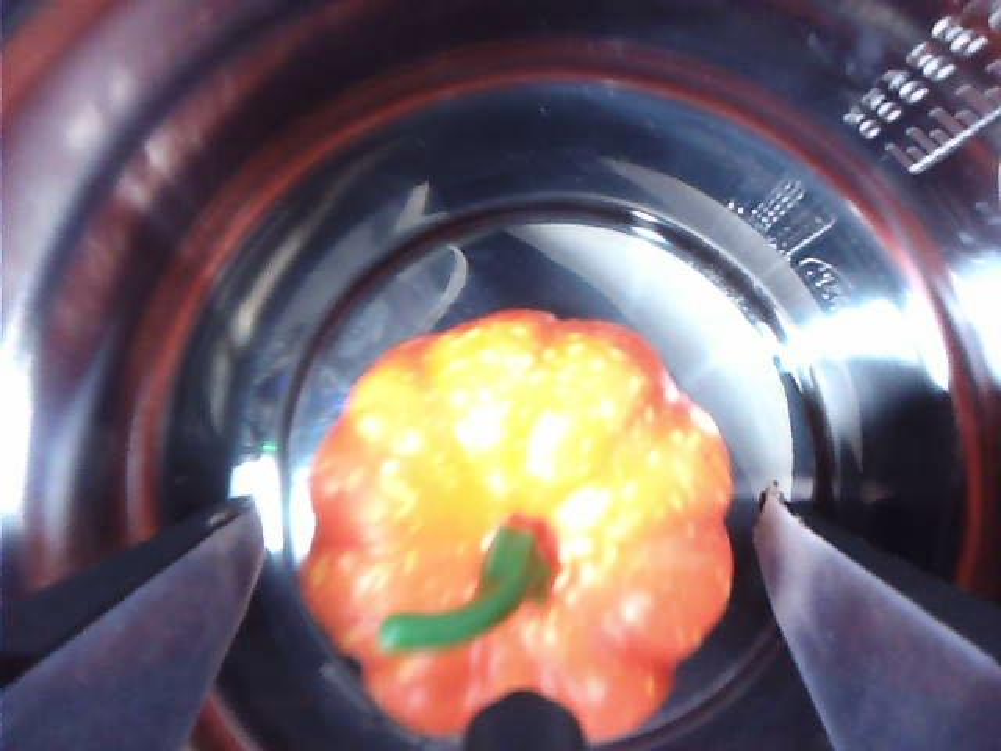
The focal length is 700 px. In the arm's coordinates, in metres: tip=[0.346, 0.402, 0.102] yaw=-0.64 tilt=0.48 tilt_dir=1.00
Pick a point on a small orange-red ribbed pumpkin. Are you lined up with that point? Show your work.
Small orange-red ribbed pumpkin: pixel (526, 601)
Where the gripper would land: (512, 509)
Offset right in the image ≈ 0.003 m
Offset up in the image ≈ -0.010 m
Image right, in the arm's axes = (cos(yaw), sin(yaw)) = (cos(-0.64), sin(-0.64)) = (0.802, -0.597)
Image up, in the arm's axes = (-sin(yaw), cos(yaw)) = (0.597, 0.802)
Move = offset right × image right + offset up × image up = 0.003 × (0.802, -0.597) + (-0.010) × (0.597, 0.802) = (-0.004, -0.010) m
Goal = tip + move = (0.346, 0.402) + (-0.004, -0.010) = (0.342, 0.392) m
Distance to move = √((-0.004)² + (-0.010)²) = 0.011 m
Lined up (within 0.02 m)? 0.011 < 0.02, so yes
